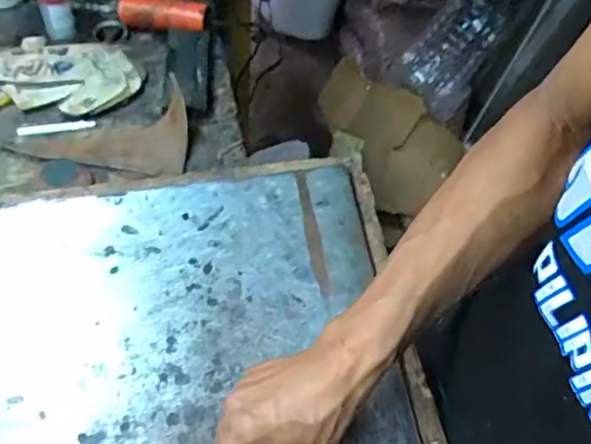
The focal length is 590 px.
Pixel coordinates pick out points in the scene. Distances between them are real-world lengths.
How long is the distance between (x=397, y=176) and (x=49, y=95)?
1137 millimetres

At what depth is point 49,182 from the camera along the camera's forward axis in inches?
24.02

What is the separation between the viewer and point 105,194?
0.576 meters

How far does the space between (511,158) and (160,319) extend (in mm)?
304

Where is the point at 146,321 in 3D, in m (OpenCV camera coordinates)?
(-0.126, 0.085, 0.496)

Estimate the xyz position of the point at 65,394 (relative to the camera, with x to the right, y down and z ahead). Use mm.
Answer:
(-180, 136, 454)

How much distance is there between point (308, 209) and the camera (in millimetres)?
567

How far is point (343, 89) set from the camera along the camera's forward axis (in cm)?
180.1

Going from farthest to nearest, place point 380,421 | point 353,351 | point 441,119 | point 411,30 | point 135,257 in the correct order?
point 411,30 > point 441,119 > point 135,257 > point 380,421 > point 353,351

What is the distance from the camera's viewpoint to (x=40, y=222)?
0.558 m

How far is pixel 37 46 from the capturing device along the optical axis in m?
0.730

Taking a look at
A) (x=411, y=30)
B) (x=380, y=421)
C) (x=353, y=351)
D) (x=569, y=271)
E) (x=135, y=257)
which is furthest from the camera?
(x=411, y=30)

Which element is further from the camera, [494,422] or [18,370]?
[18,370]

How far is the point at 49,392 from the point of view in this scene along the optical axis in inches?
17.90

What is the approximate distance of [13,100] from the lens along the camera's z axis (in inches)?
26.93

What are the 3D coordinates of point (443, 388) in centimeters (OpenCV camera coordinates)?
(12.0, 13.6, 46.6)

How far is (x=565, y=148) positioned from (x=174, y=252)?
33.3 centimetres

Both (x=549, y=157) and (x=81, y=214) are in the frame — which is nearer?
(x=549, y=157)

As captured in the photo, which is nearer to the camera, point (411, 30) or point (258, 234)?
point (258, 234)

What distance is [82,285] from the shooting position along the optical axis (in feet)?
1.688

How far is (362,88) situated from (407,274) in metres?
1.483

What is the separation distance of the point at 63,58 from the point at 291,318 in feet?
1.463

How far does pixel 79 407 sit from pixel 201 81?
409 millimetres
